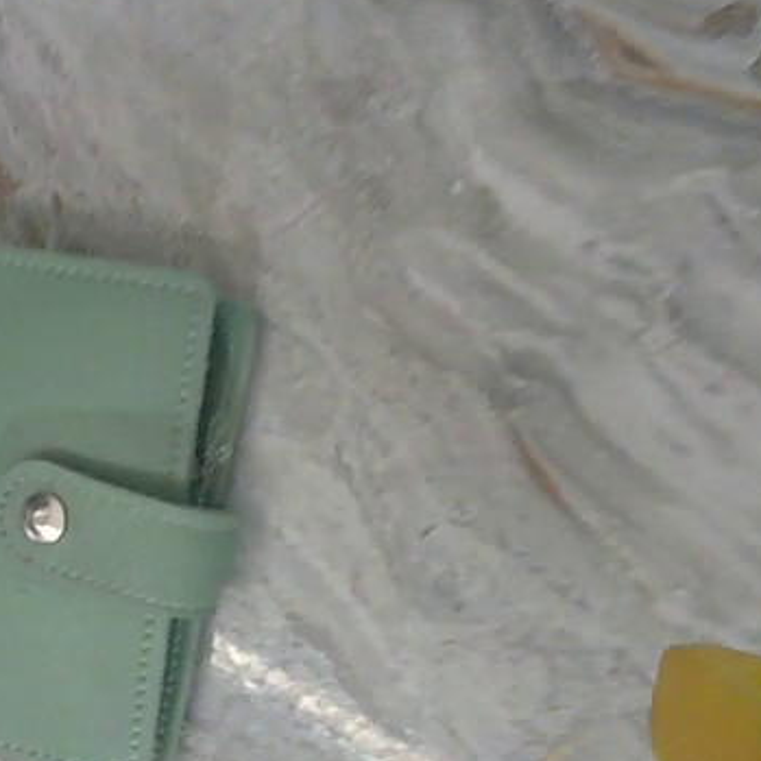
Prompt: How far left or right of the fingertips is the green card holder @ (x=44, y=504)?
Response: left 5.1 centimetres

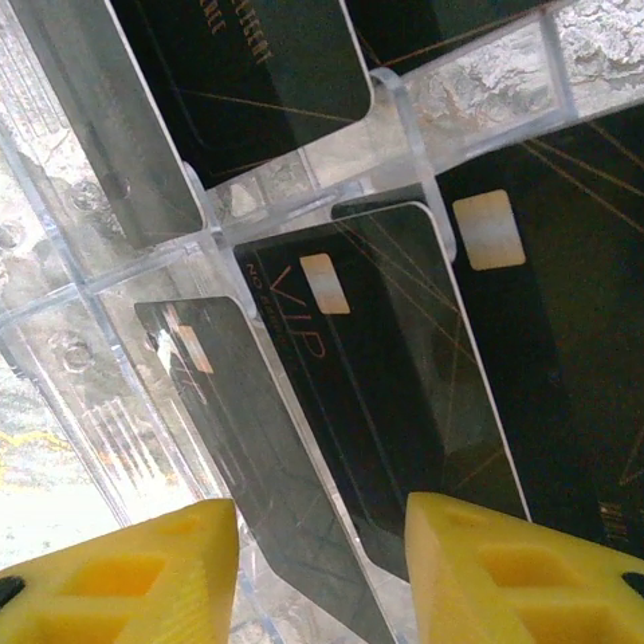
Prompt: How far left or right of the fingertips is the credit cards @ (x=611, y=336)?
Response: right 3.9 centimetres

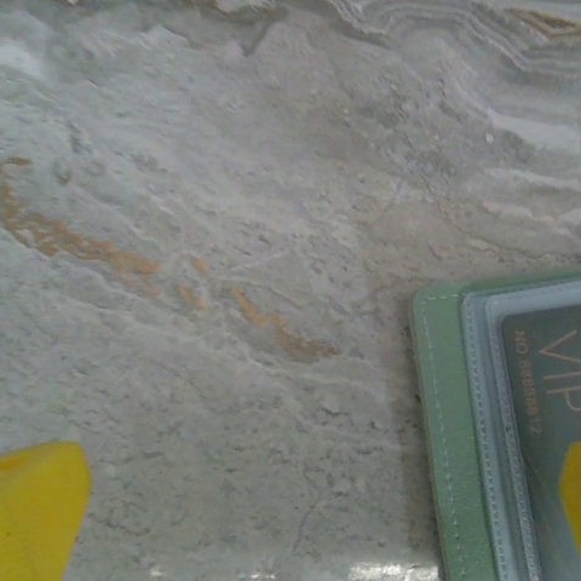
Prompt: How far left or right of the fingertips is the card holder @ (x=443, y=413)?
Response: right 3.0 centimetres

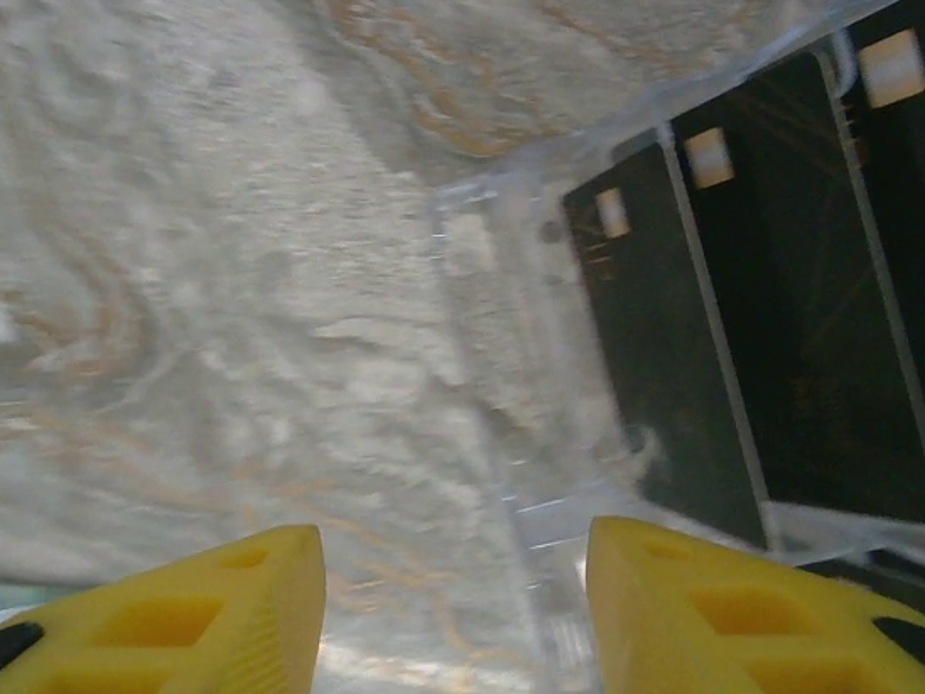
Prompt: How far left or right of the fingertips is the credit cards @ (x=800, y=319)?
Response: right 6.8 centimetres

